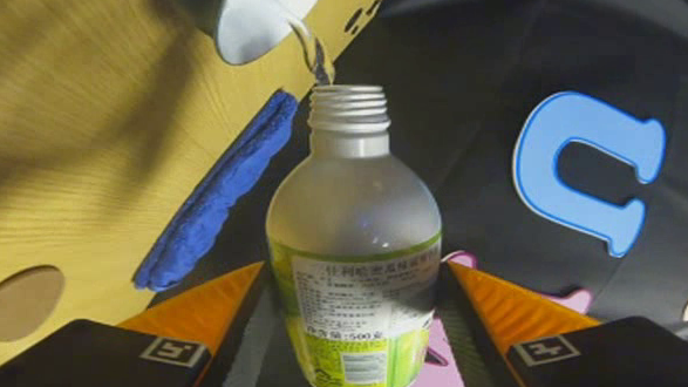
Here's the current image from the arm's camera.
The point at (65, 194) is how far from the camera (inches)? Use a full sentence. The estimated depth of the point at (65, 194) from the camera is 5.9in.
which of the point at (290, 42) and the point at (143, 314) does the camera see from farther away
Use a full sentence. Between the point at (290, 42) and the point at (143, 314), the object deeper in the scene is the point at (290, 42).
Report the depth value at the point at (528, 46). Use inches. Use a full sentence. The image puts the point at (528, 46) at a depth of 20.7in.
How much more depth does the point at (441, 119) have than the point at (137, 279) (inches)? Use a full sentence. Taking the point at (137, 279) as the reference, the point at (441, 119) is farther away by 8.6in.
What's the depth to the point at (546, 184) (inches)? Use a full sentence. The distance from the camera to the point at (546, 184) is 19.4in.
